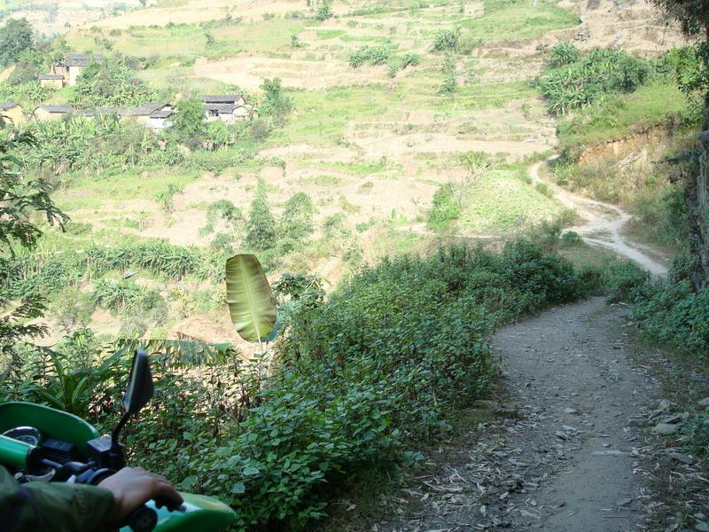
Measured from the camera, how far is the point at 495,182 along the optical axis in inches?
1122

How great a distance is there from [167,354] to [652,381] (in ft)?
14.3

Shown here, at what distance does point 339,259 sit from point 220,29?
51371mm

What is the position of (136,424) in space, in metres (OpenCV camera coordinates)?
(-1.39, 1.01, 4.34)

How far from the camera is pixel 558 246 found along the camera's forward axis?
19109 millimetres

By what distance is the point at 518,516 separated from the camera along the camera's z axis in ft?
11.3

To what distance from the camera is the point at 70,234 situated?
33.6 meters

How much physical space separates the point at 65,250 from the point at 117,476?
32.2 metres

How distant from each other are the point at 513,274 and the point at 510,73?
39.7 meters

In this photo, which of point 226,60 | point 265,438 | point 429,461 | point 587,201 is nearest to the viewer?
point 265,438

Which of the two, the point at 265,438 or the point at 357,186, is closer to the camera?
the point at 265,438

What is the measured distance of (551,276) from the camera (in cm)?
1274

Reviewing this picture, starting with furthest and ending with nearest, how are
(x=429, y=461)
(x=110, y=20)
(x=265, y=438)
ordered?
1. (x=110, y=20)
2. (x=429, y=461)
3. (x=265, y=438)

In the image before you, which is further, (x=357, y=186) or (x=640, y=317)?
(x=357, y=186)

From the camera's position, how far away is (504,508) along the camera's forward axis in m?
3.54

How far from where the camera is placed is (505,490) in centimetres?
375

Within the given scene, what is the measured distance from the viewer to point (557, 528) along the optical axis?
3.30 m

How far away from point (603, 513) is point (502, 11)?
65254 mm

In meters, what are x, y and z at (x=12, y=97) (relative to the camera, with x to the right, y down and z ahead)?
(-27.26, -13.47, 54.34)

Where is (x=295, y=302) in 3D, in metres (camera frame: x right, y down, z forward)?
(-0.70, 0.44, 8.12)

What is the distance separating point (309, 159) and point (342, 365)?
33819 millimetres

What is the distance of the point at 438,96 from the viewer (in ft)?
154

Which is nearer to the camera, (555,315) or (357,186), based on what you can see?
(555,315)
